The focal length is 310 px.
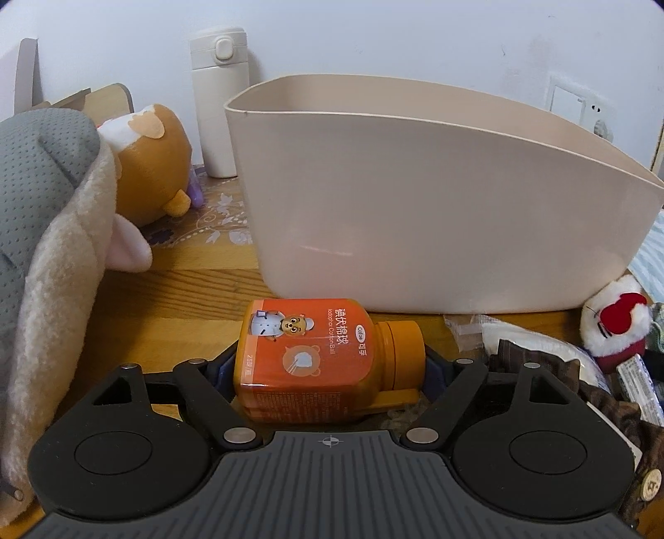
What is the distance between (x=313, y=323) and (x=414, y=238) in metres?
0.059

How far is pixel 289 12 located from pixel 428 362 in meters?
0.388

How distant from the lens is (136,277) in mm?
211

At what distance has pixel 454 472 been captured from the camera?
4.8 cm

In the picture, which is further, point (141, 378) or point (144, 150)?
point (144, 150)

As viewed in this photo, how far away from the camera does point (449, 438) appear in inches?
2.39

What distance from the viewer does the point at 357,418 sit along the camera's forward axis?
0.127 m

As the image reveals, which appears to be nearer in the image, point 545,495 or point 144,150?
point 545,495

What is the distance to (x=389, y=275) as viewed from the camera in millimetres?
156

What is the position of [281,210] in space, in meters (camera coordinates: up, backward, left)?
(0.027, -0.135, 0.022)

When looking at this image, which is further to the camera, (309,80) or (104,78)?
(104,78)

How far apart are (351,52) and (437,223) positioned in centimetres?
30.6

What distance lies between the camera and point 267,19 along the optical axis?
0.899ft

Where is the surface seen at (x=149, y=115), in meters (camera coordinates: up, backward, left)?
(0.139, -0.216, 0.163)

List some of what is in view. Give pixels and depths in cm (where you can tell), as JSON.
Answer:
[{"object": "white flask", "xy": [217, 99], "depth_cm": 28.0}, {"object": "beige plastic tub", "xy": [436, 215], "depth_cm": 12.6}, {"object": "grey-beige cushion", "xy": [46, 233]}, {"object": "orange cotton-ball bottle", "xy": [315, 357], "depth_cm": 11.1}]

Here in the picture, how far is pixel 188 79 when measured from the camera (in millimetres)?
312

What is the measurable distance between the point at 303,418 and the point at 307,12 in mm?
400

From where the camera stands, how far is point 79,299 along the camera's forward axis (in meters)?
0.123
